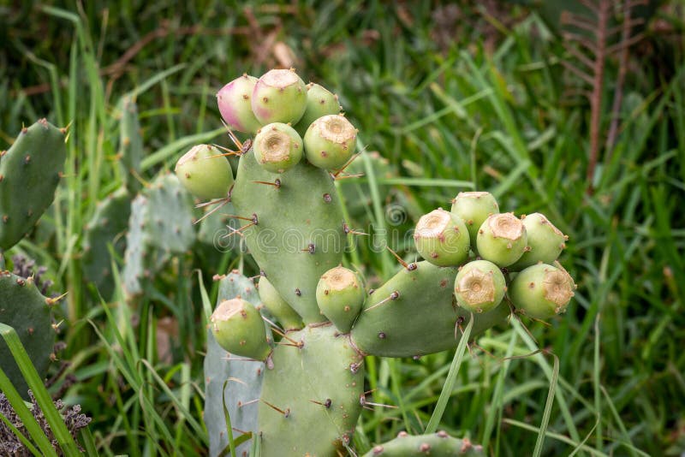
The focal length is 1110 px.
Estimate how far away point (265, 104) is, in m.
0.94
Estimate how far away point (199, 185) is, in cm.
98.3
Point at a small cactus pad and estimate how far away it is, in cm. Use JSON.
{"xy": [291, 228], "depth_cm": 99.0}
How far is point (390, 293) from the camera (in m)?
0.96
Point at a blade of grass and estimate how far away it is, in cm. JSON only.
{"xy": [449, 380], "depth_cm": 97.7}
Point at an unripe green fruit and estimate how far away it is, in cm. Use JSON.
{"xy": [340, 296], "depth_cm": 95.3}
